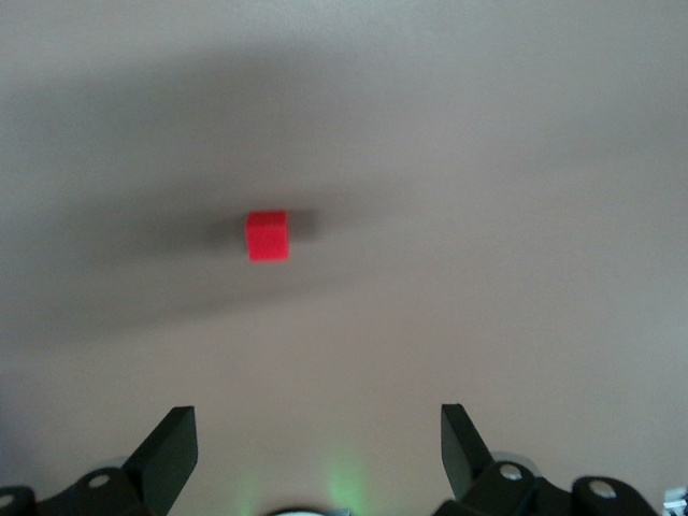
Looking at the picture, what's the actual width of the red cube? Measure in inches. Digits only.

1.4

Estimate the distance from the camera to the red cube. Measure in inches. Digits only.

14.4

